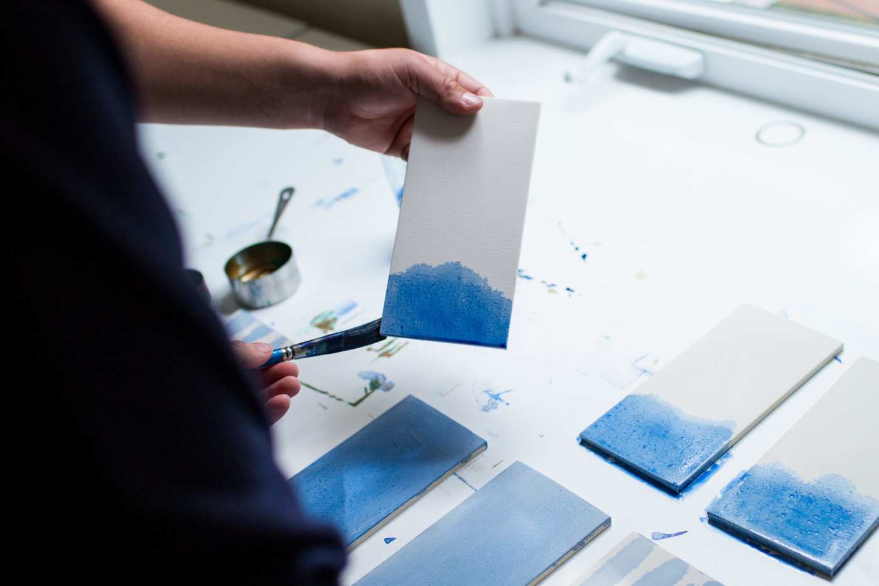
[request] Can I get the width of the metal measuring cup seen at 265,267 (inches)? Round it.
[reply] 3
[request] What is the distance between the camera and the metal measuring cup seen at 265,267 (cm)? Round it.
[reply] 119
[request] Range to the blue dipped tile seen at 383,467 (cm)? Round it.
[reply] 93
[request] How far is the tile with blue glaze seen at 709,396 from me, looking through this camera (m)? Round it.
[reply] 0.93
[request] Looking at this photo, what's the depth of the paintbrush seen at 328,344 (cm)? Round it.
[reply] 102
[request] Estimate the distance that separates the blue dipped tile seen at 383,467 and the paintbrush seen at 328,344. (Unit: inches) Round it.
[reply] 5
